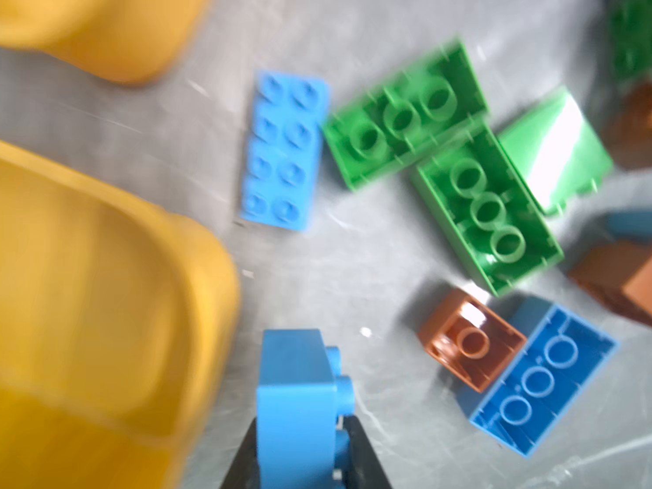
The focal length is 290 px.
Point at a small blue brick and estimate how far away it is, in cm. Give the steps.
Location: (305, 395)
Edges: (256, 427), (336, 427)
Size in pixels = 336 - 256 = 80 px
Real size ≈ 1.8 cm
Distance from the camera = focal length · real size / size in pixels = 290 · 1.8 / 80 = 6.5 cm
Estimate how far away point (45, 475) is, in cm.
15.9
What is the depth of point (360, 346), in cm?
16.5
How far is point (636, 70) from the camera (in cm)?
12.1
